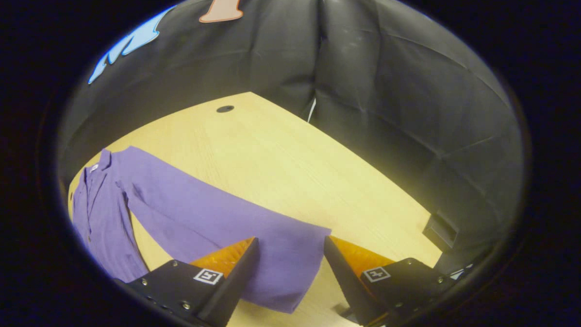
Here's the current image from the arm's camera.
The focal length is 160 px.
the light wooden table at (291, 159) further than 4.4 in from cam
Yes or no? Yes
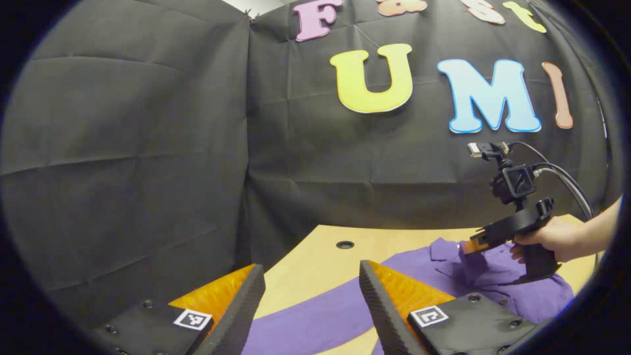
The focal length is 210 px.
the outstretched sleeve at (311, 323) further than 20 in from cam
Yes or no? No
